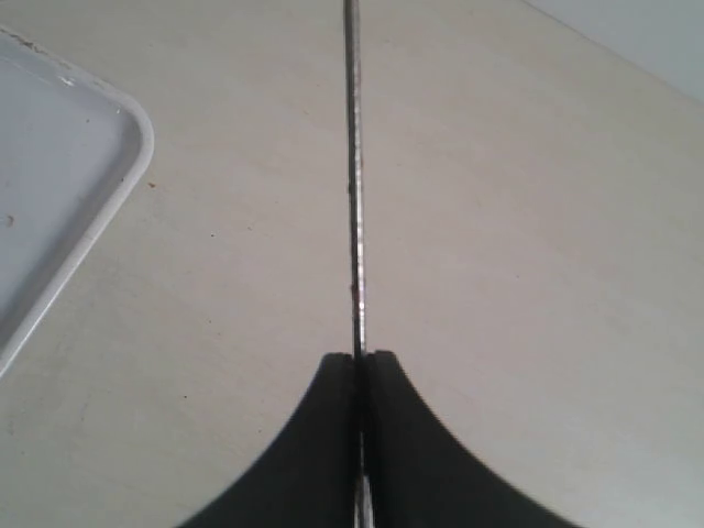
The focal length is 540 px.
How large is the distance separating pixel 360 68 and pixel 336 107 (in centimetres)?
3.3

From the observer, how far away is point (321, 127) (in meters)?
0.333

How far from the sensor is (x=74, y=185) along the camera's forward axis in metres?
0.290

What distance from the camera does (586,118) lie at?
1.241 ft

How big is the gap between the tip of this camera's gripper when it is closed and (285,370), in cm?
18.1

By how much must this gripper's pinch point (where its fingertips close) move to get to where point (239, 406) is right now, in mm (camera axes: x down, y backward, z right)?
(52, -164, -59)

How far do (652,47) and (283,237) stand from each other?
0.935 ft

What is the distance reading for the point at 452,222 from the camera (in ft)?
1.106

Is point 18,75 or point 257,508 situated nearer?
point 257,508

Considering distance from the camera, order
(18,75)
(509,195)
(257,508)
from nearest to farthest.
(257,508)
(18,75)
(509,195)

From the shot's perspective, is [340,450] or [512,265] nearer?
[340,450]

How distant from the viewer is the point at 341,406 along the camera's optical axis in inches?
3.62

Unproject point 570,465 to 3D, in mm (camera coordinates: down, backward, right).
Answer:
(129, -315, 127)

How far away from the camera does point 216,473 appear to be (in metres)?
0.275

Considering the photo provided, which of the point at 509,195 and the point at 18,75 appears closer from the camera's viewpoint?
the point at 18,75

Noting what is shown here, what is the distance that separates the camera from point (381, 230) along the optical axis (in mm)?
325

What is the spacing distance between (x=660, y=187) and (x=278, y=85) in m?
0.268

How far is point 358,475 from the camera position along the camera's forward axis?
11.1 cm

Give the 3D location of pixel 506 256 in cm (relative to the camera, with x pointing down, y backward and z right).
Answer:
(0.9, -33.9, 9.8)

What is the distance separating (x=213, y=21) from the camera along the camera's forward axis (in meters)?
0.333

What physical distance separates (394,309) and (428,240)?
0.049 meters

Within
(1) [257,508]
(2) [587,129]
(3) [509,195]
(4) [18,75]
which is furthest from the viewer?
(2) [587,129]

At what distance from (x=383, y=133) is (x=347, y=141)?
0.081ft

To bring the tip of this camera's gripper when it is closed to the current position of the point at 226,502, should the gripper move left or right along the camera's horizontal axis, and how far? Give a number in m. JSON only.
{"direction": "left", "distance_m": 0.017}

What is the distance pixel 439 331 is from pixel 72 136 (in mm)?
231

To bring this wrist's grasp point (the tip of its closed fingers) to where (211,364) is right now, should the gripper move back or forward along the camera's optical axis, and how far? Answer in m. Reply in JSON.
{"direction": "forward", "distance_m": 0.166}

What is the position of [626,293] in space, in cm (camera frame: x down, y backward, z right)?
(3.3, -35.1, 17.7)
